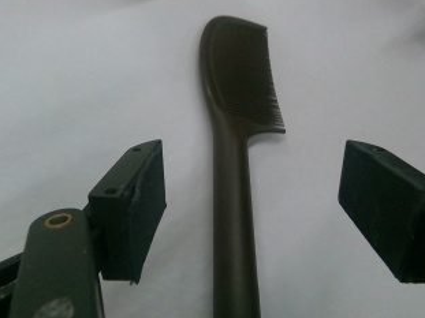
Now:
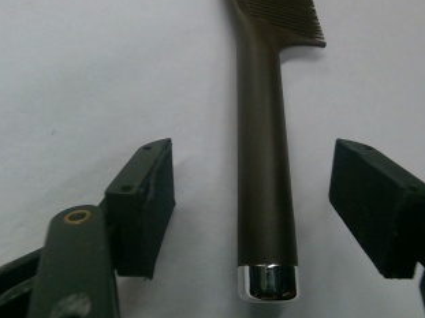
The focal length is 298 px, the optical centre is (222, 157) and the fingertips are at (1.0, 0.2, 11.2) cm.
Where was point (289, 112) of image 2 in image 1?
[255, 190]
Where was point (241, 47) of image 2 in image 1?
[216, 136]
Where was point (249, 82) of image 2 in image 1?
[221, 169]
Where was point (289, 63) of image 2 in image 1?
[255, 146]
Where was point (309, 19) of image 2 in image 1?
[272, 109]
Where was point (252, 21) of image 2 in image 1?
[225, 114]
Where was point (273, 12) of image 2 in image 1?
[242, 106]
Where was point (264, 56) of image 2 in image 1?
[234, 145]
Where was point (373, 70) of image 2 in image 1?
[325, 149]
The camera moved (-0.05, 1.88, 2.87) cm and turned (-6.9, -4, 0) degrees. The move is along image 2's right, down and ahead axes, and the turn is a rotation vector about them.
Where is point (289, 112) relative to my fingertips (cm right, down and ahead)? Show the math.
Match in image 1: (255, 190)
Lens distortion: small
With the camera's turn undone = (255, 190) rotated by (6.9, 4, 0) degrees = (276, 154)
Shift in y = 154 − 112 = 42 px
Pixels from centre = 154 − 157 = -3 px
Depth = (focal length × move down − pixels from centre × move ahead) ÷ shift = (298 × 1.88 − (-3) × 2.87) ÷ 42 = (560.24 − (-8.61)) ÷ 42 = 568.85 ÷ 42 = 13.5 cm
Right of the camera = (x − centre x) × depth ÷ focal length = (289 − 222) × 13.5 ÷ 298 = 3.0 cm
Down from the camera = (y − centre y) × depth ÷ focal length = (112 − 157) × 13.5 ÷ 298 = -2.0 cm
From the fingertips = (right, down, depth) − fingertips = (3.0, -2.0, 13.5) − (1.0, 0.2, 11.2) = (2.0, -2.2, 2.3) cm
If I closed now, would that point be between the fingertips? no
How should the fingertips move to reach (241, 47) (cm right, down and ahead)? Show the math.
Match in image 1: (216, 136)
Lens distortion: small
With the camera's turn undone = (216, 136) rotated by (6.9, 4, 0) degrees = (237, 99)
Shift in y = 99 − 47 = 52 px
Pixels from centre = 99 − 157 = -58 px
Depth = (focal length × move down − pixels from centre × move ahead) ÷ shift = (298 × 1.88 − (-58) × 2.87) ÷ 52 = (560.24 − (-166.46)) ÷ 52 = 726.7 ÷ 52 = 14.0 cm
Right of the camera = (x − centre x) × depth ÷ focal length = (241 − 222) × 14.0 ÷ 298 = 0.9 cm
Down from the camera = (y − centre y) × depth ÷ focal length = (47 − 157) × 14.0 ÷ 298 = -5.2 cm
From the fingertips = (right, down, depth) − fingertips = (0.9, -5.2, 14.0) − (1.0, 0.2, 11.2) = (-0.1, -5.4, 2.8) cm
If I closed now, would that point be between the fingertips? no
